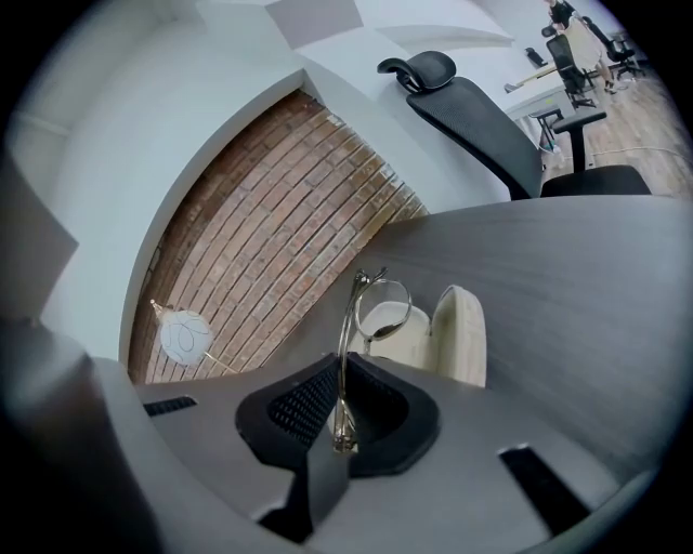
Of the two, the spot at pixel 394,208 and the spot at pixel 474,142, the one nearest the camera is the spot at pixel 474,142.
The distance from the camera to the spot at pixel 416,240 comes out to 0.369 m.
The range from the camera to the spot at pixel 401,130 is 0.423 m.
The spot at pixel 421,272 sits 0.282 m from the camera.
The distance between the lens and the spot at pixel 218,189 is 0.499 m.
Looking through the camera, the spot at pixel 276,250 is about 0.589 m away.
Going straight from the spot at pixel 421,272 to the spot at pixel 416,240 covers 0.118 m.
